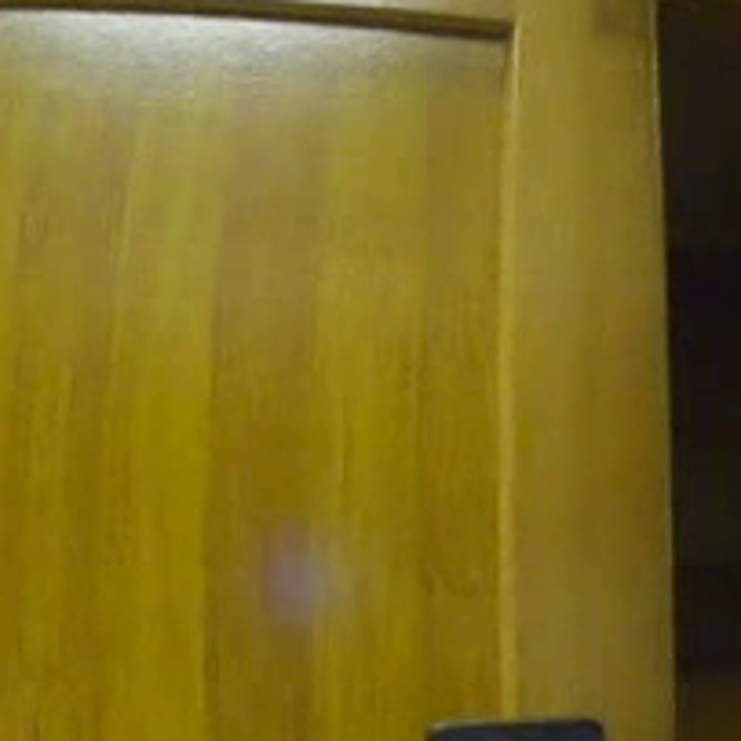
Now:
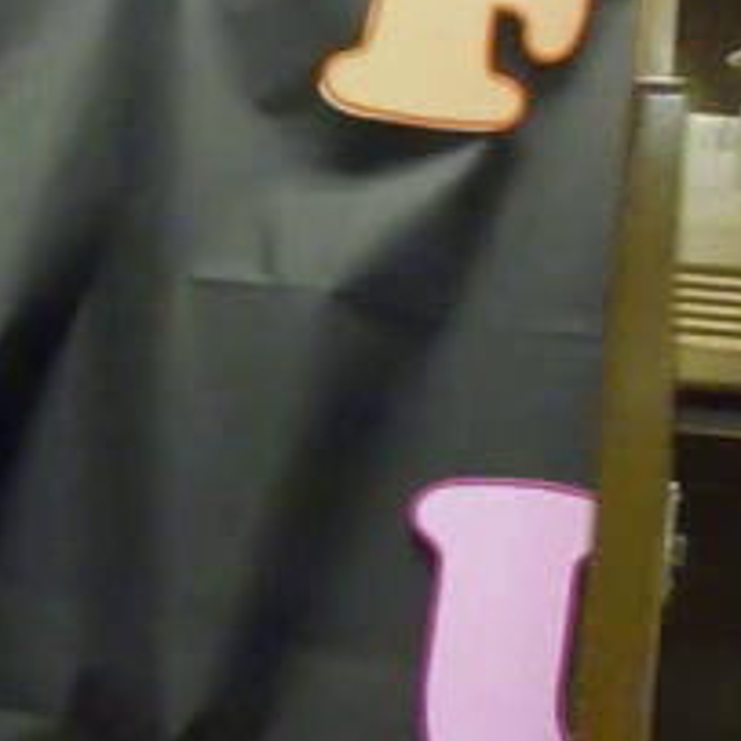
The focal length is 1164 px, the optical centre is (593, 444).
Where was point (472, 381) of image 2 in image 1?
out of view
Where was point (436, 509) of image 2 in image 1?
out of view
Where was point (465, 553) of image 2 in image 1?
out of view
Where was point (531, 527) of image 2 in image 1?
out of view
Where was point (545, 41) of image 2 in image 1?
out of view
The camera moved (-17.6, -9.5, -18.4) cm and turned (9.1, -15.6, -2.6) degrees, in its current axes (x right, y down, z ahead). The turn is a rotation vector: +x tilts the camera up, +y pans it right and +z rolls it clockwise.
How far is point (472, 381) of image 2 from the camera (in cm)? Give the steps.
In image 1: out of view, so can't triangulate
Depth by eye ~ 81.9 cm
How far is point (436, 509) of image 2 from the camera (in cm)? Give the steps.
In image 1: out of view, so can't triangulate
Depth by eye ~ 78.9 cm
